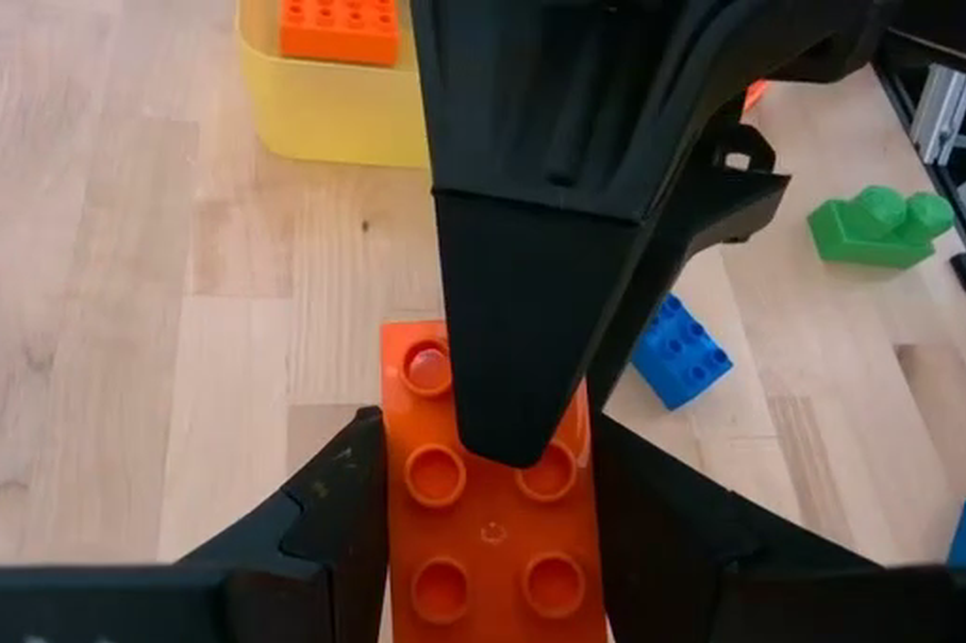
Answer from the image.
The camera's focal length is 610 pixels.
The green block at pixel (876, 229) has a width of 44 mm.
The estimated distance from the orange studded block at pixel (331, 38) to the small orange studded plastic brick at pixel (499, 611) is 313 mm.
Taking depth into account, the green block at pixel (876, 229) and the blue block at pixel (678, 359) are 164 mm apart.
